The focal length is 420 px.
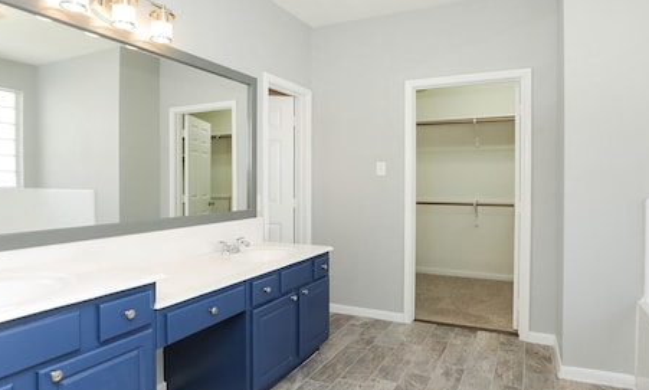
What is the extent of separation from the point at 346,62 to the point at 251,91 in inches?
46.2

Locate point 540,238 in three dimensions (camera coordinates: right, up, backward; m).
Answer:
(1.63, -0.32, -3.30)

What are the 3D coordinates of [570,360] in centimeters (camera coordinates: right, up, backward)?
(153, -103, -275)

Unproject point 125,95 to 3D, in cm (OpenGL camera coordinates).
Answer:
(-104, 52, -211)

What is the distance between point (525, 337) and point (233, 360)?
2342 millimetres

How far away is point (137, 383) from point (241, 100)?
1.98 m

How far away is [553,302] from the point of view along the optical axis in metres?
3.29

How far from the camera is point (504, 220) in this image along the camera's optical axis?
16.9 ft

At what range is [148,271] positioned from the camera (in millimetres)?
1912

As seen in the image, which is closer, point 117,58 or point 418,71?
point 117,58

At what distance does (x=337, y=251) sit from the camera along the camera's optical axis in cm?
396

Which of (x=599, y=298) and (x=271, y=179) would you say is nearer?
(x=599, y=298)

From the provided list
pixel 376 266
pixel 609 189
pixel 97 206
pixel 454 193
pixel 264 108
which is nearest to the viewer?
pixel 97 206

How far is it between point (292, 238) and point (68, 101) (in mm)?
2394

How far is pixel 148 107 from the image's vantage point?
2.23 metres

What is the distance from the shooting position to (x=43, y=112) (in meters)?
1.75

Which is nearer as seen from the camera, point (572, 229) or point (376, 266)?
point (572, 229)

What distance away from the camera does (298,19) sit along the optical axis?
12.2ft

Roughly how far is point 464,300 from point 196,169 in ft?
10.2

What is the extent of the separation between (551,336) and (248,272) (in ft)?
8.07

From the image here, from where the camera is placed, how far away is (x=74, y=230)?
1.84 meters

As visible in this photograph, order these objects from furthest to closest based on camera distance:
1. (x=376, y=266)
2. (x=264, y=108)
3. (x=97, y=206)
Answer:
(x=376, y=266)
(x=264, y=108)
(x=97, y=206)

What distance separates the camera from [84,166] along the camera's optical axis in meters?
1.90
